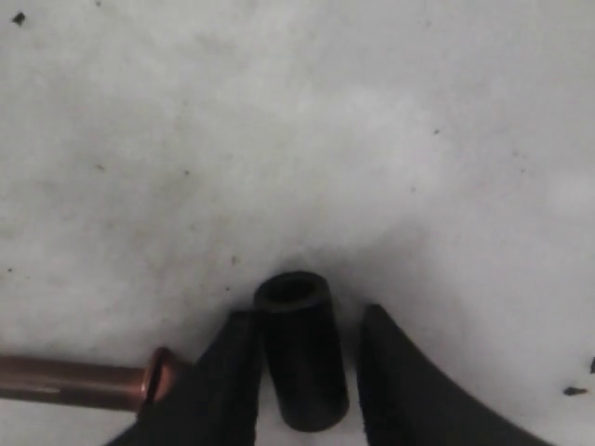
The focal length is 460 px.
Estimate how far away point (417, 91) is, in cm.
9.5
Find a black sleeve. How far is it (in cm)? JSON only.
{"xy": [299, 347], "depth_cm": 9.7}
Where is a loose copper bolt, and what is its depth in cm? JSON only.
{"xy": [75, 383], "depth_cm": 10.4}
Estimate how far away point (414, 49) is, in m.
0.09
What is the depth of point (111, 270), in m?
0.10
